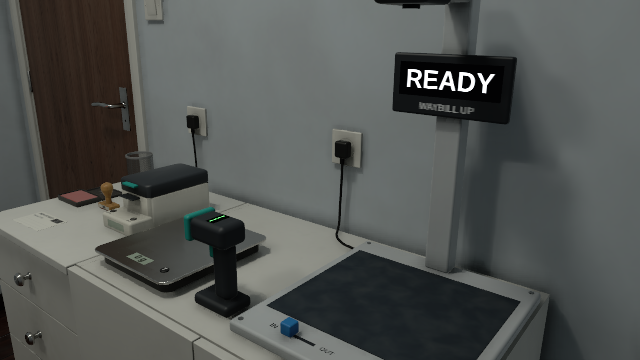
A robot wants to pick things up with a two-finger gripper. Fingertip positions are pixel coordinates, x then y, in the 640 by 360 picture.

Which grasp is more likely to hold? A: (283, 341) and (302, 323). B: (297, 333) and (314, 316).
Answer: A

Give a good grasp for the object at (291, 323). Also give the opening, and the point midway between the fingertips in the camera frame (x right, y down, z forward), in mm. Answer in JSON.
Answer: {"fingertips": [[275, 335], [303, 327]], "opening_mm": 47, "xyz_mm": [-47, 236, 777]}

